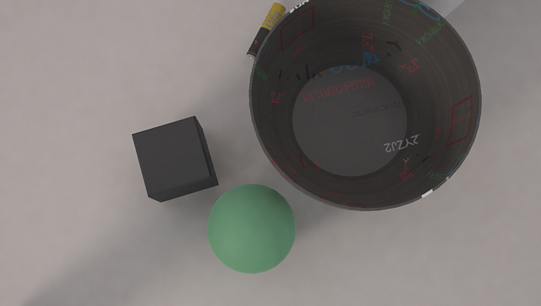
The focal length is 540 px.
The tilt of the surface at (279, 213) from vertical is 47°.
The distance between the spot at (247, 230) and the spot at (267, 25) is 15.5 centimetres.
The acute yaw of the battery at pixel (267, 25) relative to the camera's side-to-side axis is 64°.
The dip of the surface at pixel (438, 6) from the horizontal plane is 90°.
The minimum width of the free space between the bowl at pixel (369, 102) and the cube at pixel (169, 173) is 3.6 centimetres.
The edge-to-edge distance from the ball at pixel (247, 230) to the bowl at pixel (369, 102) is 1.2 centimetres.
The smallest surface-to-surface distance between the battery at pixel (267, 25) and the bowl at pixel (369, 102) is 2.9 centimetres.
